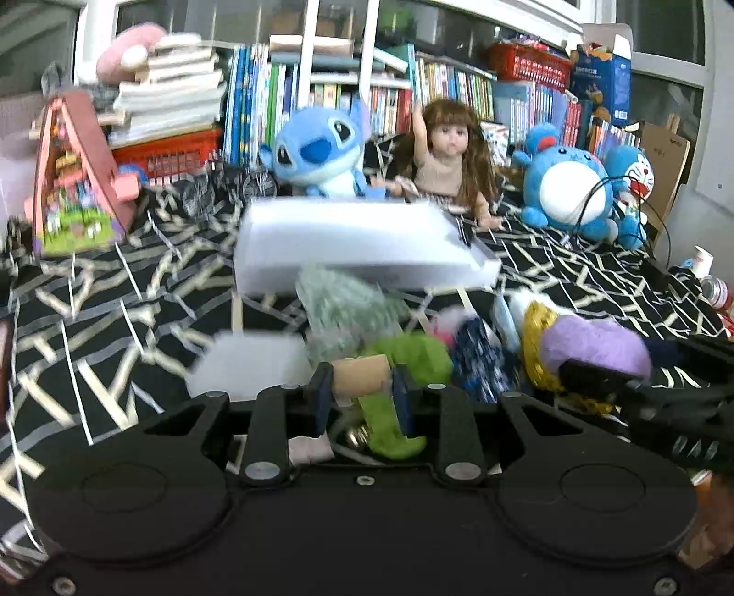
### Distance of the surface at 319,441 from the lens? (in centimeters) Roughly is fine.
19 centimeters

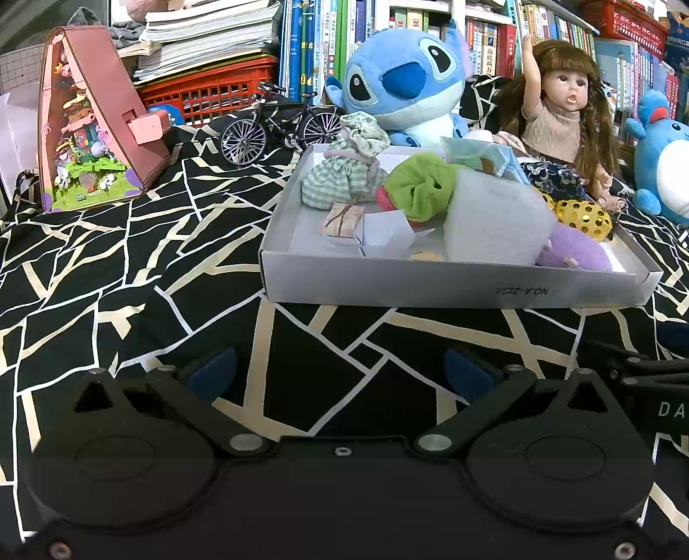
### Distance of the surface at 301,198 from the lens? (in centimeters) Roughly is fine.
28 centimeters

